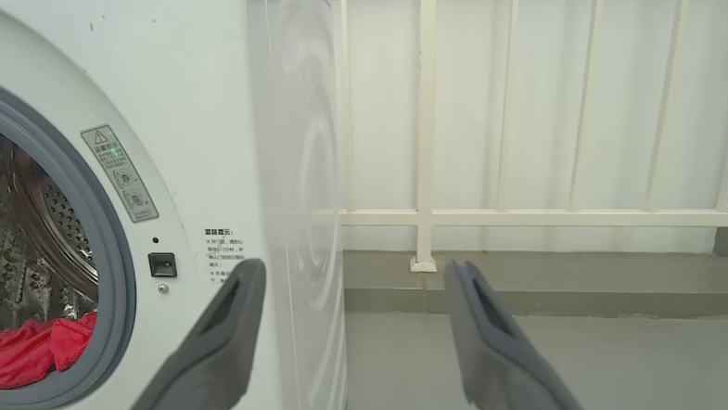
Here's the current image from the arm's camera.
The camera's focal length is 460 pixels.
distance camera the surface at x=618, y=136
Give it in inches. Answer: 50.5 in
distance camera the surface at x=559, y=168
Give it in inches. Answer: 52.5 in
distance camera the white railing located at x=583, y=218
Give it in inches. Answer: 49.6 in
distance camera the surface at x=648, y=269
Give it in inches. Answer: 51.1 in
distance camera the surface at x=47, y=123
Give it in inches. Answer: 13.6 in
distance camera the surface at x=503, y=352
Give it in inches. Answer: 3.1 in
